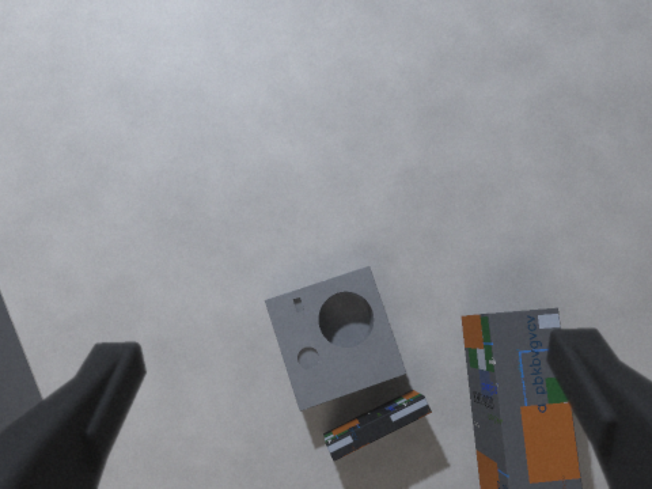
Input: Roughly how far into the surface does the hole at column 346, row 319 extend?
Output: 3 cm.
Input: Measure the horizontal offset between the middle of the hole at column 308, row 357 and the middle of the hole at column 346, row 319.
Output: 4 cm.
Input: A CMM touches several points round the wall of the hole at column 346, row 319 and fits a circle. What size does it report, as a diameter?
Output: 5 cm.
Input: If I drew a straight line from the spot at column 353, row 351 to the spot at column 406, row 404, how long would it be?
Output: 6 cm.
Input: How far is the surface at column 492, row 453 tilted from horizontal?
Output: 90°.
